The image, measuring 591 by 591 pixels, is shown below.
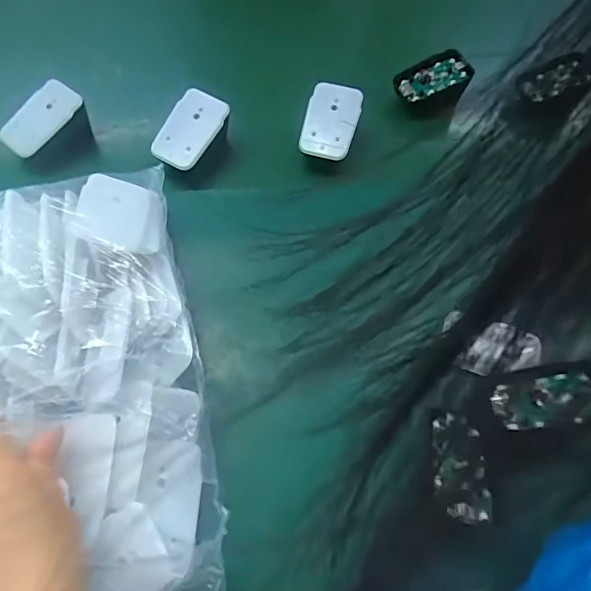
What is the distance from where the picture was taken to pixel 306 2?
667 millimetres

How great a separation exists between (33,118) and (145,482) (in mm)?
304

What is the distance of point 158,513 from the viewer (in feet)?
0.927

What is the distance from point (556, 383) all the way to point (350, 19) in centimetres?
61.0

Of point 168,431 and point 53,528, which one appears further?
point 168,431

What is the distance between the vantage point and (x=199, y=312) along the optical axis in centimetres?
37.1

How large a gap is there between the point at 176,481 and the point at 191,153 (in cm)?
25.1

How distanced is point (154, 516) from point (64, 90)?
1.099ft

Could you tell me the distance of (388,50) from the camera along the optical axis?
0.762 m

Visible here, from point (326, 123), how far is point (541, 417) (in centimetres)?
28.0

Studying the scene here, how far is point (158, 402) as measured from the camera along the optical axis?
29.9cm

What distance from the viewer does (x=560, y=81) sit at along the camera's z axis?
484mm

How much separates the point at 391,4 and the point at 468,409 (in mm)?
611

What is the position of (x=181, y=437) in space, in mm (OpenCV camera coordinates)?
(-68, 84, 299)

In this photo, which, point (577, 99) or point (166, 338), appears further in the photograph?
point (577, 99)

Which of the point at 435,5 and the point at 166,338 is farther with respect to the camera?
the point at 435,5

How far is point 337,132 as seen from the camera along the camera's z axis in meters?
0.420

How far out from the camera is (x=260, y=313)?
1.277ft

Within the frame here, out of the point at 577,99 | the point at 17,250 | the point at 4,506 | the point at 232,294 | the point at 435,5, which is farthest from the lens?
the point at 435,5

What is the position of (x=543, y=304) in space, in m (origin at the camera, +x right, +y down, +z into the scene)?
(0.225, 0.008, 0.455)

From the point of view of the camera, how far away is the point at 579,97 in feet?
1.593

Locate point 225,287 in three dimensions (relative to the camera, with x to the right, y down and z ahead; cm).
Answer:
(-5.5, -0.7, 38.6)

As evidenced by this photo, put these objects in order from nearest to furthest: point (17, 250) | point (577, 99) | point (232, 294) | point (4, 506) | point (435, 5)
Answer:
1. point (4, 506)
2. point (17, 250)
3. point (232, 294)
4. point (577, 99)
5. point (435, 5)
